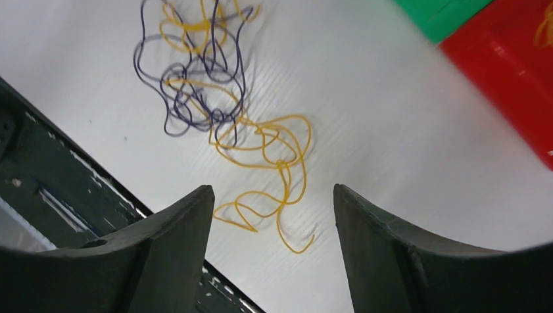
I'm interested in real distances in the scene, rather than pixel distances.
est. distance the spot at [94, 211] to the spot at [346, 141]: 28.6 cm.
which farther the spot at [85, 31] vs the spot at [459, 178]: The spot at [85, 31].
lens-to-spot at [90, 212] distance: 31.9 cm.
